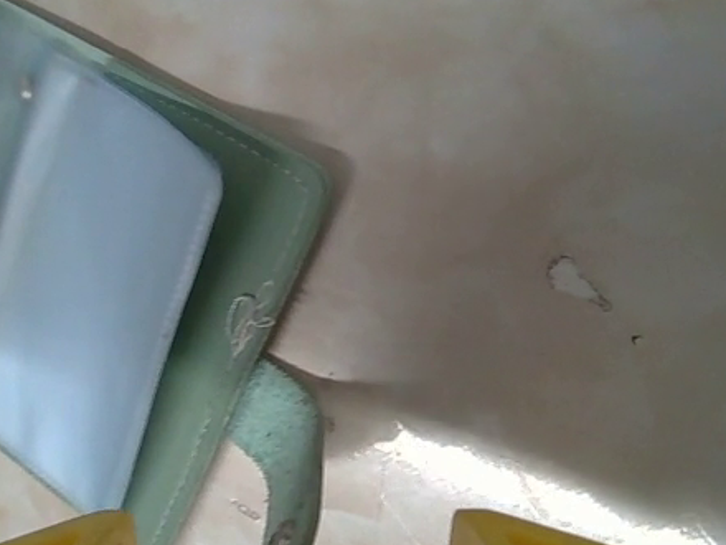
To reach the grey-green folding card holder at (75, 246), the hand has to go left.
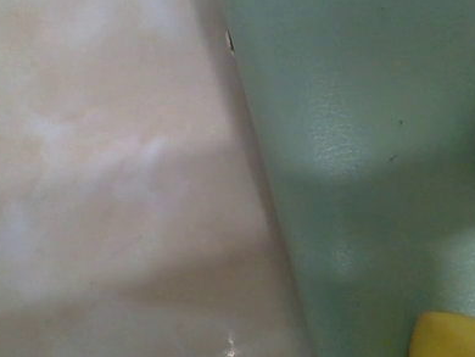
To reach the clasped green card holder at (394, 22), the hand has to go right.
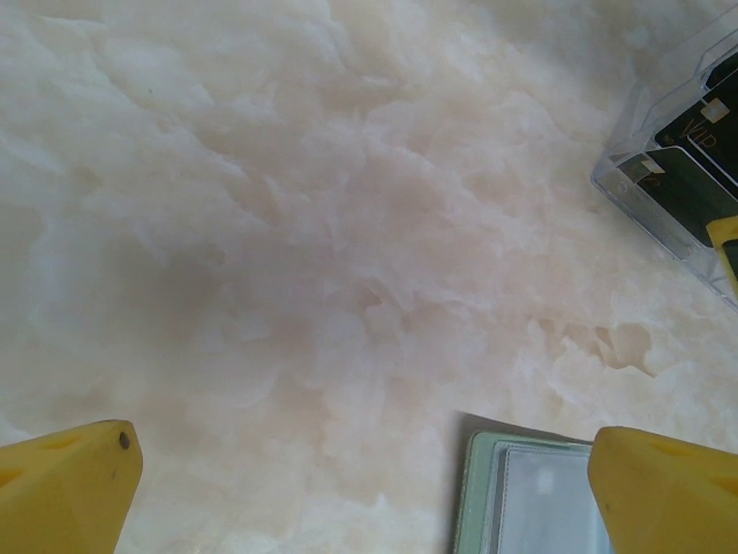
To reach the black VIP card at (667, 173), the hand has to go right.
